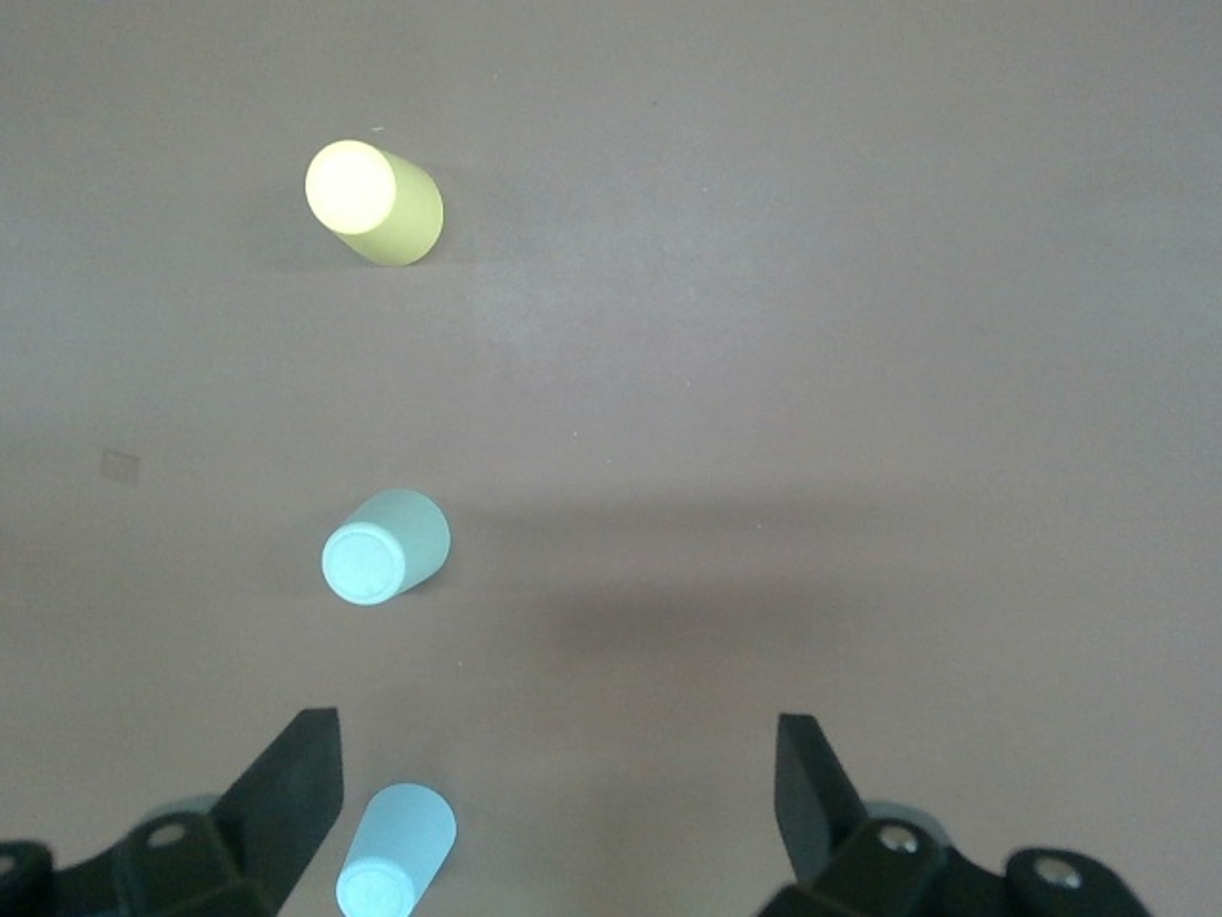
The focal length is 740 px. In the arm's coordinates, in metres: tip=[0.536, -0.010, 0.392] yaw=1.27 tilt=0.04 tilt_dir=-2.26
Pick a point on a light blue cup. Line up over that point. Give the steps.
Light blue cup: at (392, 543)
Spot straight below the gripper: (616, 487)
Gap right in the picture ≈ -0.145 m
Gap up in the picture ≈ -0.025 m
Picture right, in the arm's axes = (cos(yaw), sin(yaw)) = (cos(1.27), sin(1.27)) = (0.296, 0.955)
Picture up, in the arm's axes = (-sin(yaw), cos(yaw)) = (-0.955, 0.296)
Move = gap right × picture right + gap up × picture up = -0.145 × (0.296, 0.955) + (-0.025) × (-0.955, 0.296) = (-0.019, -0.146) m
Target = tip + move = (0.536, -0.010) + (-0.019, -0.146) = (0.517, -0.156) m
Distance to move = √((-0.019)² + (-0.146)²) = 0.147 m
Lined up to begin with (within 0.02 m)? 0.147 ≥ 0.02, so no
